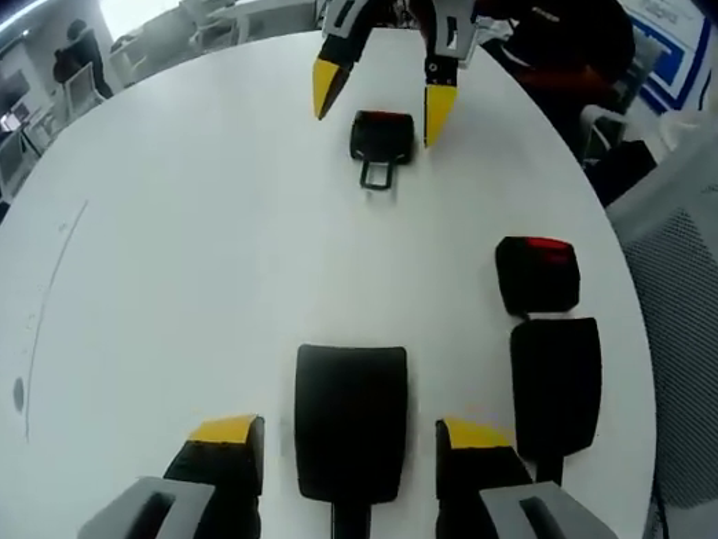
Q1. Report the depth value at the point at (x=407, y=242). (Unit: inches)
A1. 7.2 inches.

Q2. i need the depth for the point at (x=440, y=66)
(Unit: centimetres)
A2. 16.0 centimetres.

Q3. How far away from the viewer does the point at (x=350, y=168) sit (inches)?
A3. 8.5 inches.

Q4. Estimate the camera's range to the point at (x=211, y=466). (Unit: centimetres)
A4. 6.5 centimetres.

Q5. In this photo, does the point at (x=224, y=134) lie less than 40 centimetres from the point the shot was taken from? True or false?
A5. True.

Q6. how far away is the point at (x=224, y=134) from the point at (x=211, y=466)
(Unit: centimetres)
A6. 28.7 centimetres.

